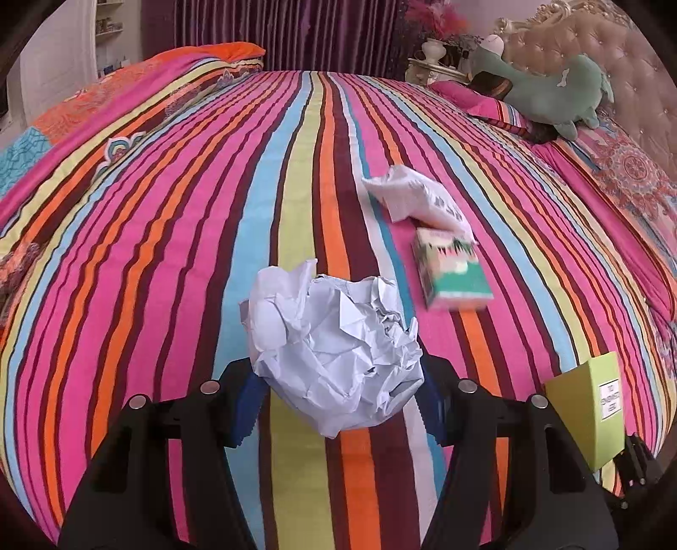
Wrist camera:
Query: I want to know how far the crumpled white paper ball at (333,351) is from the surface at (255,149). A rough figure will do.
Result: 33 cm
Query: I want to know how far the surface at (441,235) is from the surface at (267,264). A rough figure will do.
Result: 14 cm
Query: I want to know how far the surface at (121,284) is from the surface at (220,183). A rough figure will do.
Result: 16 cm
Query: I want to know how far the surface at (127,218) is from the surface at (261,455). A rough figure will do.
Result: 27 cm
